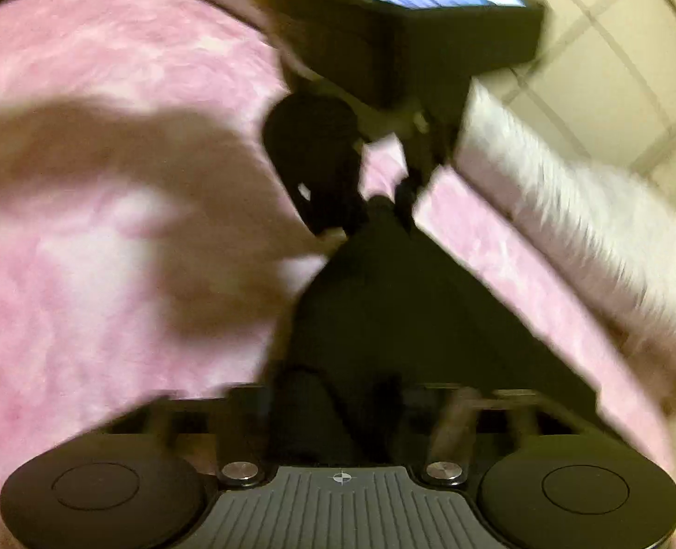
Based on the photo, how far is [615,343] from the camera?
1.699 ft

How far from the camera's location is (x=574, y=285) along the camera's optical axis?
1.594 ft

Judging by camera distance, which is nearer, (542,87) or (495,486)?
(495,486)

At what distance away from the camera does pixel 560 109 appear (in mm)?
1259

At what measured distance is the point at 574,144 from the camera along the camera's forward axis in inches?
51.75

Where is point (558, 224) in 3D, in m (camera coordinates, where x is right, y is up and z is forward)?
(0.348, 0.082, 0.456)

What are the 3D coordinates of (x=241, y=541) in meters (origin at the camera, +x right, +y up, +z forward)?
(-0.013, -0.037, 0.036)

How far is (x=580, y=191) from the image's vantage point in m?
0.461

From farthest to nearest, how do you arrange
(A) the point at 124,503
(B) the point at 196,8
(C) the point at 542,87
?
(C) the point at 542,87 → (B) the point at 196,8 → (A) the point at 124,503

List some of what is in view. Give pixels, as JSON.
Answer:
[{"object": "garment", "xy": [389, 301]}, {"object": "blanket", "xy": [87, 268]}]

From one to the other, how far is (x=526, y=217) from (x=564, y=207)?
71mm

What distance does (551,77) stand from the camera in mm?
1188

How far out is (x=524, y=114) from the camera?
1370 mm

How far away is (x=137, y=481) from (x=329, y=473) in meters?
0.035

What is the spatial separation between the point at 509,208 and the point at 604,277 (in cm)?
22.8

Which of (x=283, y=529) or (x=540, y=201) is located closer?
(x=283, y=529)

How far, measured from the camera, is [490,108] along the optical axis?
1.415ft

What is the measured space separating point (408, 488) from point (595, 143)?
6.152 ft
